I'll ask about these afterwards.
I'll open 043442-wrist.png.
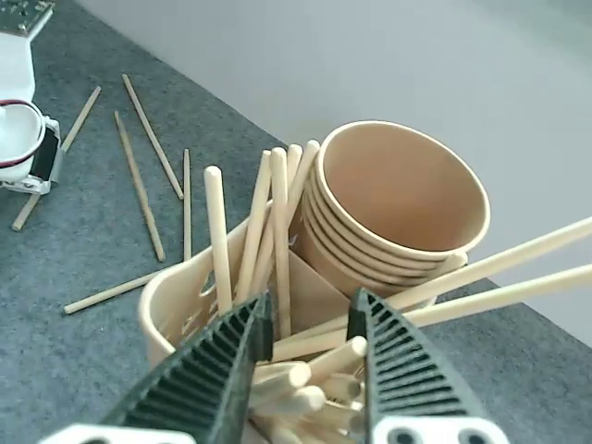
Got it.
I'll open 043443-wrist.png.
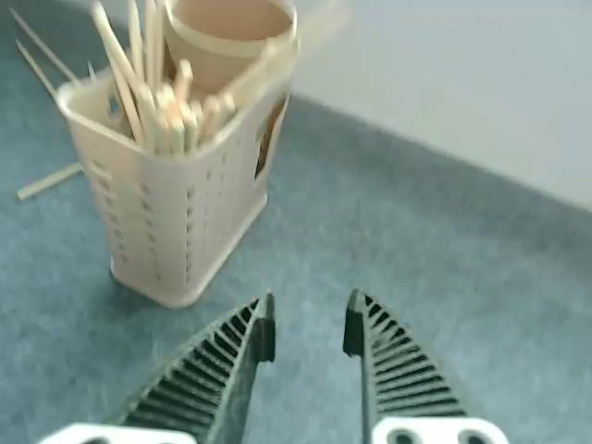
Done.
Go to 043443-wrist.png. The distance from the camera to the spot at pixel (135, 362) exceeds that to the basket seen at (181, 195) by 0.06 meters.
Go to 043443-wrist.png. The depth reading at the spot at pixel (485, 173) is 0.48 meters.
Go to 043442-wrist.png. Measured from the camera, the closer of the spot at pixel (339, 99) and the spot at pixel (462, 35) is the spot at pixel (462, 35).
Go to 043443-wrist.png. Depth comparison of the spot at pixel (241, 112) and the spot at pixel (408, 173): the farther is the spot at pixel (408, 173).
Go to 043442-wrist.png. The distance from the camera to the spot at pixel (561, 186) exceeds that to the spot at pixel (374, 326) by 0.35 meters.
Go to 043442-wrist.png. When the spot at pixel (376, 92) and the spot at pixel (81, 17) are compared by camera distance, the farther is the spot at pixel (81, 17).
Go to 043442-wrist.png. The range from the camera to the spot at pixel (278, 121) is 0.60 meters.
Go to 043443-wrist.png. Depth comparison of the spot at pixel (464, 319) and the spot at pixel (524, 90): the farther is the spot at pixel (524, 90).
